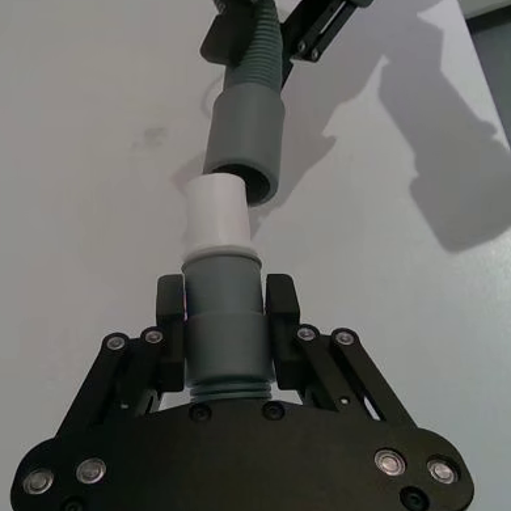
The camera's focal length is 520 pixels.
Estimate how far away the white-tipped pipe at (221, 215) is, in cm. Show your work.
Physical size ≈ 2.1 cm
Opposite edges: (187, 218), (248, 213)
Size in the image = √((248 − 187)² + (218 − 213)²) = 61 px
Distance from the camera = focal length × physical size ÷ size in the image = 520 × 2.1 ÷ 61 = 17.9 cm
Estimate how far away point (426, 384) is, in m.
0.24
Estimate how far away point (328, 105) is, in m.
0.33
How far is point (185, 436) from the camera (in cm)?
11.8
